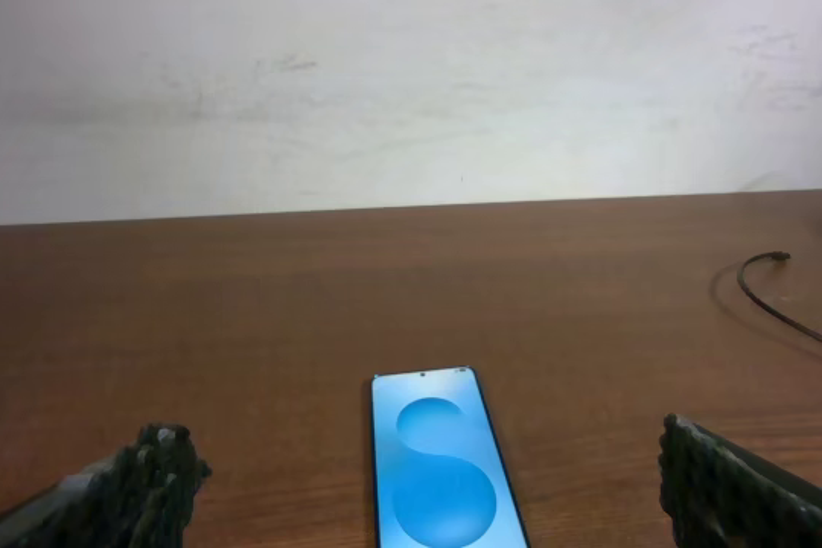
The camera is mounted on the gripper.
Give me the depth of the phone at (443,493).
272 mm
In the wrist cam, what up/down offset separates the end effector's pointing axis from the phone at (443,493)?
156 mm down
Measure the sideways offset of the phone at (443,493) from the jaws.
6 mm right
